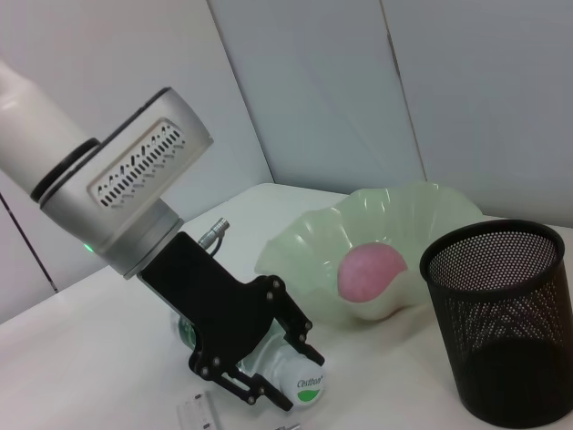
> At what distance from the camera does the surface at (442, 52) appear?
About 21.7 in.
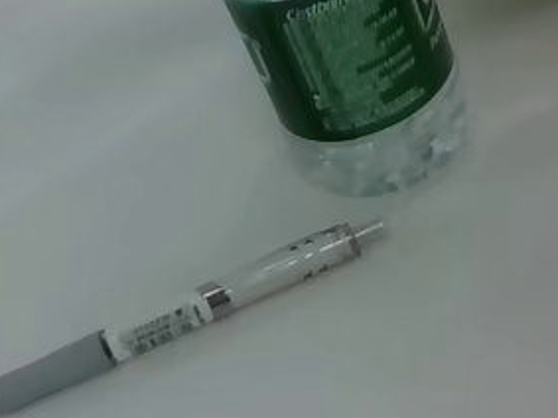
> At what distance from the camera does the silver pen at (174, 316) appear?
About 14.5 in.
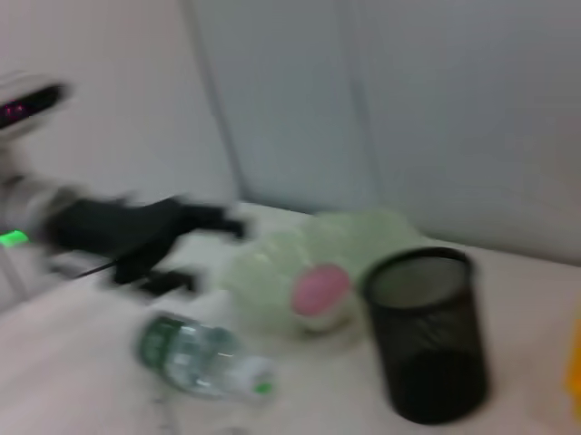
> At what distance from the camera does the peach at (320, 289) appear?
About 20.5 in.
